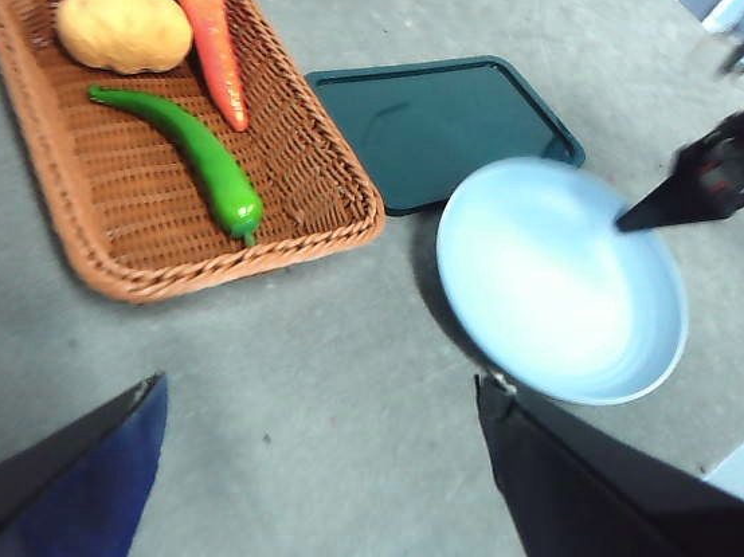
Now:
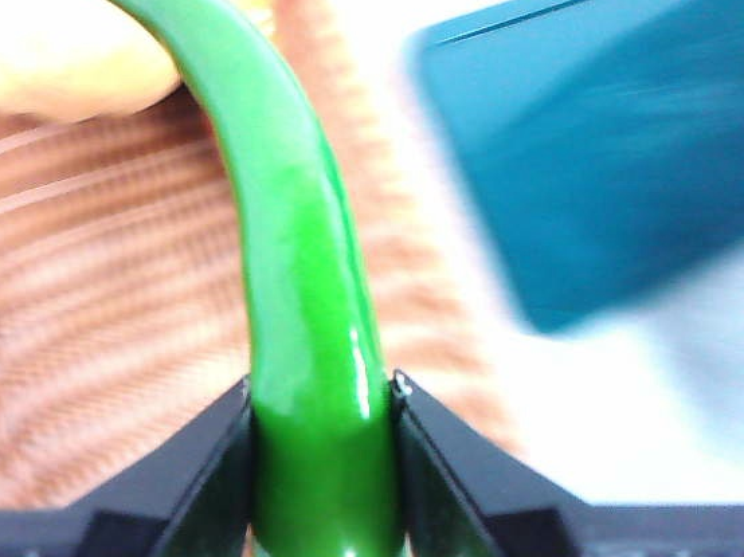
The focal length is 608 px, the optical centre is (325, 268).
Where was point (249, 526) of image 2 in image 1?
moved
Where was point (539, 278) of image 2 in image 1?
[382, 189]
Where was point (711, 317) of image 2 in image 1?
[478, 222]
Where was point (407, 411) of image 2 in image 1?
on the gripper
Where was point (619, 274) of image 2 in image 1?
[426, 193]
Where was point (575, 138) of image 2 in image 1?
[397, 132]
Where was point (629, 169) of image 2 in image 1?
[427, 149]
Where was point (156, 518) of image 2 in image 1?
on the gripper
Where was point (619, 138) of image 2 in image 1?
[421, 136]
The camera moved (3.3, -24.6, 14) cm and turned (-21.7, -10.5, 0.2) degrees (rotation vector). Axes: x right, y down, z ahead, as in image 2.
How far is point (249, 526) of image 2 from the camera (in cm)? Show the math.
Same point in image 1: it moved, so can't triangulate
Depth by eye ≈ 11.5 cm
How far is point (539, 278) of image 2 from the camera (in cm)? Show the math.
Same point in image 1: (382, 189)
Lens distortion: small
Corrected for the turn = (382, 189) rotated by (21.7, 10.5, -0.2) degrees = (515, -80)
Shift in y = -80 - 278 = -358 px
Pixels from centre = -80 - 268 = -348 px
Depth = (focal length × move down - pixels from centre × move ahead) / shift = (608 × (-24.6) - (-348) × 14) / (-358) = (-14956.8 - (-4872)) / (-358) = -10084.8 / (-358) = 28.2 cm
